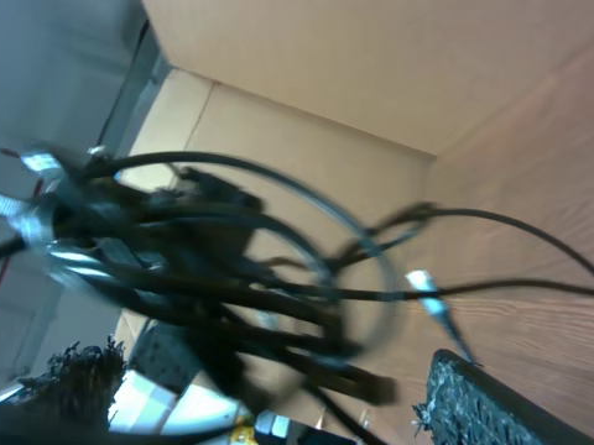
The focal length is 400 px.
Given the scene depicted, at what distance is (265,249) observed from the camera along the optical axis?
1.035 metres

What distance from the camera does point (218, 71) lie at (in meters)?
1.004

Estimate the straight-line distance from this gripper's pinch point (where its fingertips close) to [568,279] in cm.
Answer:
50.8

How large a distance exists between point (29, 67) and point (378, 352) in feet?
11.387

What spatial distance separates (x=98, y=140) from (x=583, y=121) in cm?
350.2

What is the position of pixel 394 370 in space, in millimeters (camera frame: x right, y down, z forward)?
(221, 339, 934)

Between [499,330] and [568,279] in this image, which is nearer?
[568,279]

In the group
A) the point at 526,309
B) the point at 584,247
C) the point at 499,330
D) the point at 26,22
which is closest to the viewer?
the point at 584,247

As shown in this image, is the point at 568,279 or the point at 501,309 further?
the point at 501,309

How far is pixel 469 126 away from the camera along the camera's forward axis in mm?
887

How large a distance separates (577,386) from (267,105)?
3.105ft

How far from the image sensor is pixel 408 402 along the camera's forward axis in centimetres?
80.1

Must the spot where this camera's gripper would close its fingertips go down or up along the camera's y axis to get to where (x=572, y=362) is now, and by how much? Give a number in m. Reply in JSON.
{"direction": "down", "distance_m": 0.116}

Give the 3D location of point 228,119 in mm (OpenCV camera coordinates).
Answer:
(-196, -293, 1129)

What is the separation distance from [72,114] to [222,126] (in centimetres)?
285.6

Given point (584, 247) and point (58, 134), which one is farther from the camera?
point (58, 134)

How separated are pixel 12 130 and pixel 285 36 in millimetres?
3159

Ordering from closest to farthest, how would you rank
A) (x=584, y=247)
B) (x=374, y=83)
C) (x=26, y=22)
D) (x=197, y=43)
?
1. (x=584, y=247)
2. (x=374, y=83)
3. (x=197, y=43)
4. (x=26, y=22)

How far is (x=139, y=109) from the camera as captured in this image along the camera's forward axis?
11.349 feet

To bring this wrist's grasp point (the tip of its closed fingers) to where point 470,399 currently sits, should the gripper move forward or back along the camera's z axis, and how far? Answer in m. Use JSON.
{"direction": "back", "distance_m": 0.018}

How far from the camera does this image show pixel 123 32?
3512 millimetres

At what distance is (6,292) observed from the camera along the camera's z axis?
2807 mm

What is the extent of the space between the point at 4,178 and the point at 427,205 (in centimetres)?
330.5

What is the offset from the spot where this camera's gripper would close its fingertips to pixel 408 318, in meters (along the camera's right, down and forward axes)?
(0.260, 0.185, 0.839)

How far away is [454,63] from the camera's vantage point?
0.708 m

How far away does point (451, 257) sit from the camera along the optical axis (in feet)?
2.678

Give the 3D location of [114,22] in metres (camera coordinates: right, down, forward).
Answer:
(-1.628, -1.783, 3.462)
